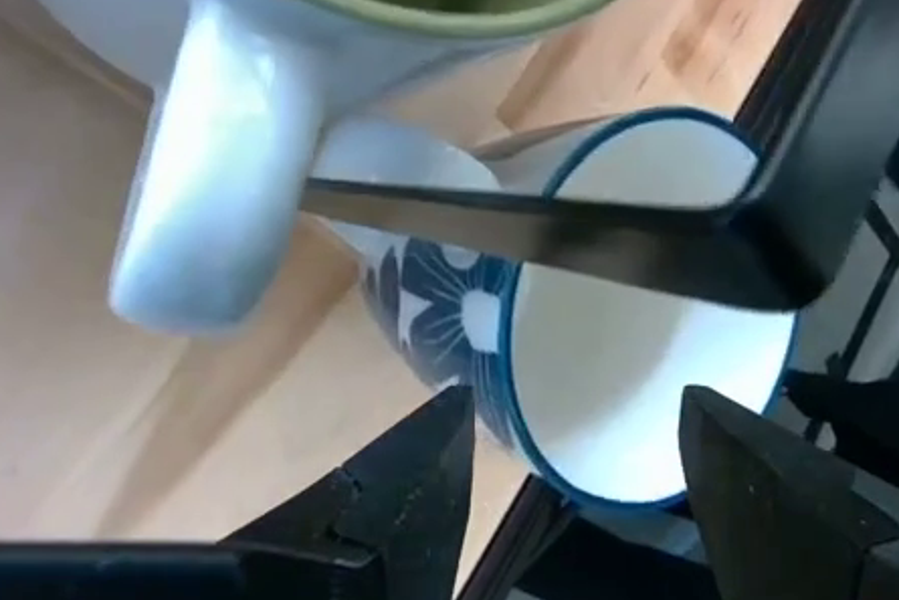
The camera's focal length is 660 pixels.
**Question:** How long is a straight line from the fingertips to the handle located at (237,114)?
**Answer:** 7.0 centimetres

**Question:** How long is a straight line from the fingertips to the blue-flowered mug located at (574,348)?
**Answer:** 2.8 centimetres

